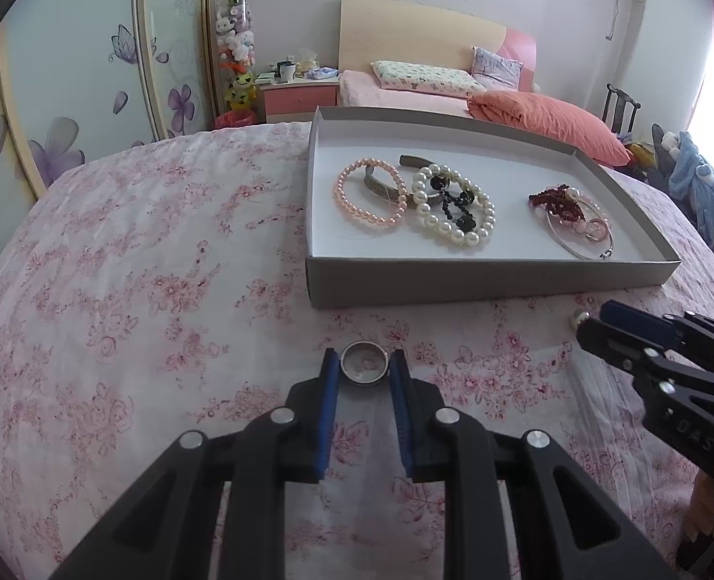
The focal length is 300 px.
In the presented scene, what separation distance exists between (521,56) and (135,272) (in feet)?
8.407

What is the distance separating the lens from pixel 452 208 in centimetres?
20.0

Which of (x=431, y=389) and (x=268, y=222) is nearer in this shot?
(x=431, y=389)

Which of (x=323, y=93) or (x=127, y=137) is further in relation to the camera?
(x=323, y=93)

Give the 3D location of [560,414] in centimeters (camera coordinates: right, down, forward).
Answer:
(10.0, 6.2, 11.4)

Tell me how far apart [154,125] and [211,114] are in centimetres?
80.9

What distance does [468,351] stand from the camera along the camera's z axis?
0.448 ft

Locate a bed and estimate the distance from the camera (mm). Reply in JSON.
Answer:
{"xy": [415, 95], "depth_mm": 1327}

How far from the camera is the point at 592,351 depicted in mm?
120

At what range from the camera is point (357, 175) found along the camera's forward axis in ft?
0.726

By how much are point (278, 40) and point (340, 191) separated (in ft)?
6.700

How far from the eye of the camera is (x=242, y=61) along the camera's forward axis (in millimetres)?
1355

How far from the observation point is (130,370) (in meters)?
0.116

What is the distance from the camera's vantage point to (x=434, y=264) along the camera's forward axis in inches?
4.93

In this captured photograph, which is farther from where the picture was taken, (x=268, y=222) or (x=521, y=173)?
(x=521, y=173)

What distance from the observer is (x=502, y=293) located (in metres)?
0.151

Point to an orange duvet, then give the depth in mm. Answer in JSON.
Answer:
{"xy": [552, 124], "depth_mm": 859}

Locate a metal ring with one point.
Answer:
(364, 361)

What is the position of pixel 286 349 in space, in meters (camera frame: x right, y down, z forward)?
(-0.032, 0.027, 0.132)

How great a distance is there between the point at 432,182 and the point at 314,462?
198mm
